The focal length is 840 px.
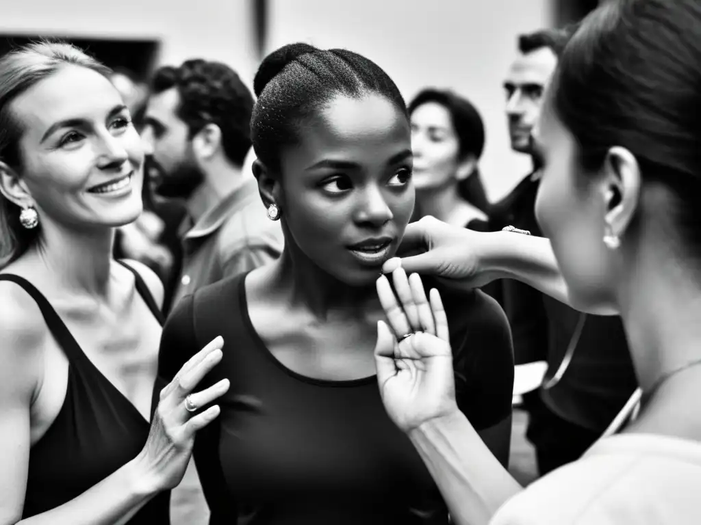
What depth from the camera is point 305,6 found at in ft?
20.8

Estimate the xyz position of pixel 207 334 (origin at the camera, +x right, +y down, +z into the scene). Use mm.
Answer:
(-253, 127, 1478)

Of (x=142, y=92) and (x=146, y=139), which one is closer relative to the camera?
(x=146, y=139)

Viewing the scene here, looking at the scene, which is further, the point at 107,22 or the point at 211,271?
the point at 107,22

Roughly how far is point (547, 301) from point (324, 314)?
1.60 metres

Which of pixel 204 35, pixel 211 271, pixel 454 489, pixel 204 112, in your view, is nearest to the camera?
pixel 454 489

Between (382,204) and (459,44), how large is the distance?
221 inches

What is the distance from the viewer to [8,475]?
1439mm

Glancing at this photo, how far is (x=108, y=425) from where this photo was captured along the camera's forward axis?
1.61 m

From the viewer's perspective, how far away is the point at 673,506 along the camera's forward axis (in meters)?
0.84

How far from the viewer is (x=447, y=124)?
12.9 feet

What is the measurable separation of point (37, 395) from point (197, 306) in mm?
338

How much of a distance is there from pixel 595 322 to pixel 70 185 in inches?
69.1

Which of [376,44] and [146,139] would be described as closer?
[146,139]

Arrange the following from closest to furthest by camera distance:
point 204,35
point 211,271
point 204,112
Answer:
1. point 211,271
2. point 204,112
3. point 204,35

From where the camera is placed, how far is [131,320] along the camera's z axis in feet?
5.85

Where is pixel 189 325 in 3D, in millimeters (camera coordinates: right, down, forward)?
(-288, 112, 1503)

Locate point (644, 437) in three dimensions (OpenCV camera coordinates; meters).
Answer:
(0.31, 0.19, 0.89)

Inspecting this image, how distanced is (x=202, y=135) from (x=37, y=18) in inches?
142

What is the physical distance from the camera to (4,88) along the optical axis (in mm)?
1605

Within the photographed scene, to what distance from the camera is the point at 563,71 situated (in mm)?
1007

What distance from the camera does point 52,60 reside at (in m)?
1.65

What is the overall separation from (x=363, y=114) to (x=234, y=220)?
4.34 ft
